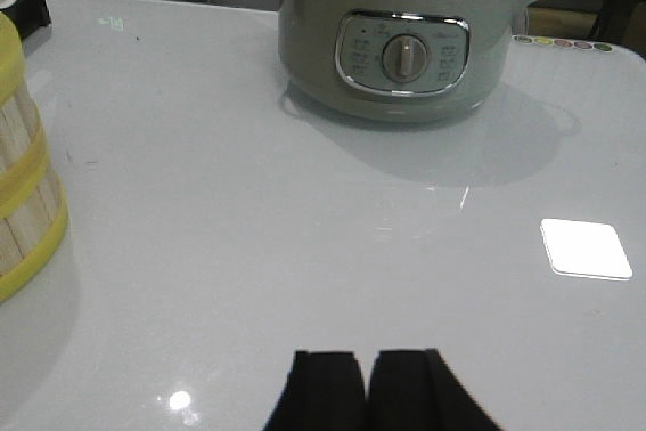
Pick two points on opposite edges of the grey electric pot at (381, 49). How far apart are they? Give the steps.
Physical span ≈ 22.9 cm
Edge pixels: (279, 51), (506, 51)
Span in pixels = 506 − 279 = 227 px
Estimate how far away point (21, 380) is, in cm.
32.8
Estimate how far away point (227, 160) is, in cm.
51.2
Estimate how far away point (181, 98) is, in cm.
58.9
